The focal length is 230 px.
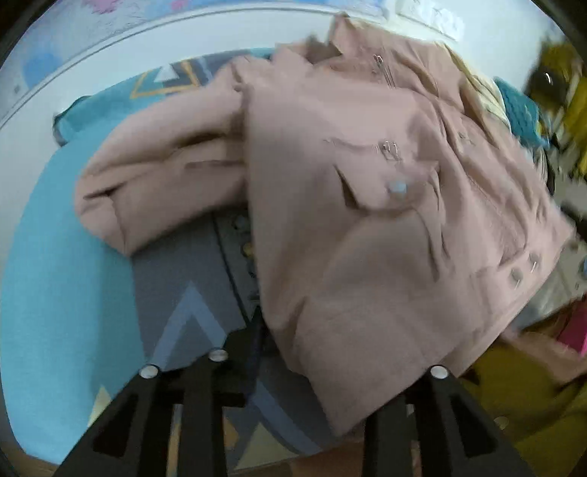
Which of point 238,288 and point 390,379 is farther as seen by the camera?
point 238,288

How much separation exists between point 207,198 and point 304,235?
0.276 ft

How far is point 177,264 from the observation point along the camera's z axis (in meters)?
0.15

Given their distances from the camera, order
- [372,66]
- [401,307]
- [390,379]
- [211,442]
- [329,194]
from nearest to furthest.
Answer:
1. [211,442]
2. [390,379]
3. [401,307]
4. [329,194]
5. [372,66]

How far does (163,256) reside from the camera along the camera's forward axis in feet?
0.51

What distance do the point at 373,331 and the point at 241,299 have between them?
0.299 ft

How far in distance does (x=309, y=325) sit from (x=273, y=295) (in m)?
0.03

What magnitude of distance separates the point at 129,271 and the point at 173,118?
0.427 feet

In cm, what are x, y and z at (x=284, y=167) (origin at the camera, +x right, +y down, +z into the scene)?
(-0.5, -4.3, 13.7)

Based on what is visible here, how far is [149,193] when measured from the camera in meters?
0.15

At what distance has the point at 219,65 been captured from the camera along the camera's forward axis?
0.35 meters

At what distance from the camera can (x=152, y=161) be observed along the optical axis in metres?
0.17

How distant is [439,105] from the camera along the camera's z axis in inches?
10.27

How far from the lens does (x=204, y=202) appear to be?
0.525 ft

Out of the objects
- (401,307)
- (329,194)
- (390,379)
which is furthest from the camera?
(329,194)

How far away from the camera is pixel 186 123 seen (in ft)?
0.54

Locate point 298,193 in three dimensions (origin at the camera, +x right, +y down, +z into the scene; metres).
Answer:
(0.003, -0.025, 0.130)

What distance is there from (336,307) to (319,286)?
0.46 inches

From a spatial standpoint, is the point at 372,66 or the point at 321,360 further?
the point at 372,66

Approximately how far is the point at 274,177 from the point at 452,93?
0.40 metres

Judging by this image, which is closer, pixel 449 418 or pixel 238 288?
pixel 449 418

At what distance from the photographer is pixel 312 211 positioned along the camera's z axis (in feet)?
0.41

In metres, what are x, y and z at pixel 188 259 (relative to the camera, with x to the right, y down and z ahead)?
(-0.076, 0.014, 0.156)
